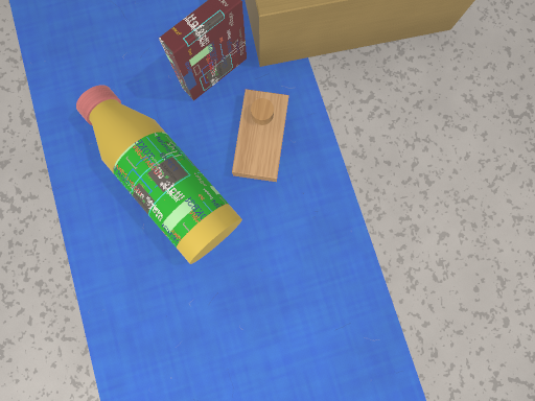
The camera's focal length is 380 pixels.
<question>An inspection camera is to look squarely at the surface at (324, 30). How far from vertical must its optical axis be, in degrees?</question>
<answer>About 90°</answer>
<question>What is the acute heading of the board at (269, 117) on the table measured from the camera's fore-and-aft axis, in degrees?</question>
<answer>About 4°</answer>
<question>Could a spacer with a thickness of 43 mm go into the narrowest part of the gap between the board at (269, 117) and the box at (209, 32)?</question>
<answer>No</answer>
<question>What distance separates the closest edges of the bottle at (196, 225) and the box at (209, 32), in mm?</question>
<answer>About 36 mm</answer>
